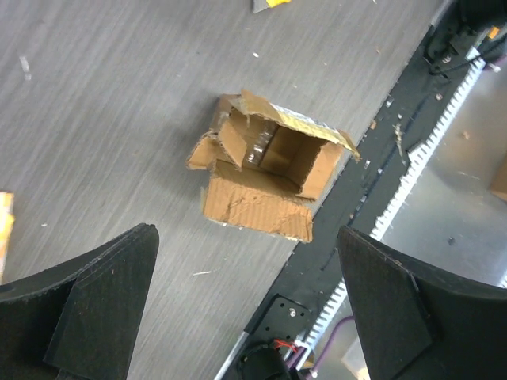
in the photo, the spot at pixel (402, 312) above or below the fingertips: below
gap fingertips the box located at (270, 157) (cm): 25.1
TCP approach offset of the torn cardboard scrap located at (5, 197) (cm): 11.3
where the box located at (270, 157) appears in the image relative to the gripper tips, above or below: above
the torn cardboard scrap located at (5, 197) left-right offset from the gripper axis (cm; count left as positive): 24.5
